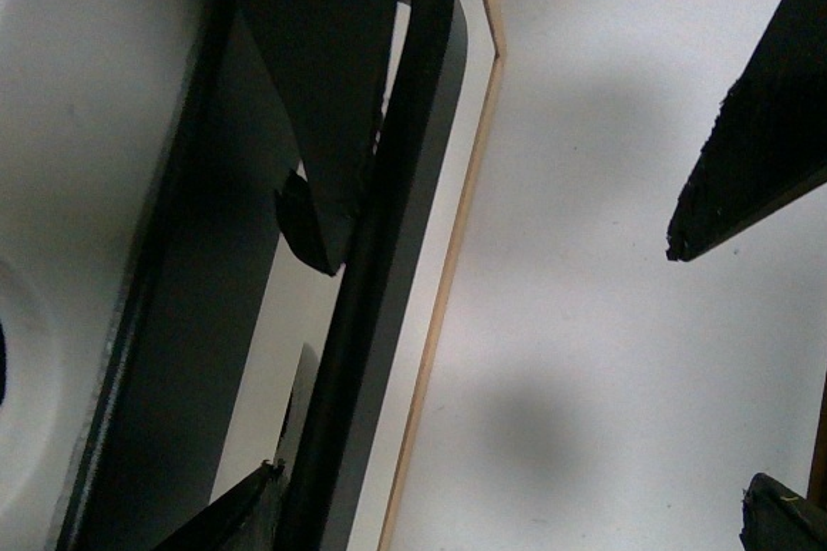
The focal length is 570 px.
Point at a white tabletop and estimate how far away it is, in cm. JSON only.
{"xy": [570, 214], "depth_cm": 24.7}
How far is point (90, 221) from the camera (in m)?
0.077
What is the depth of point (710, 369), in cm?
22.6
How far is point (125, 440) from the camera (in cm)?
8.7
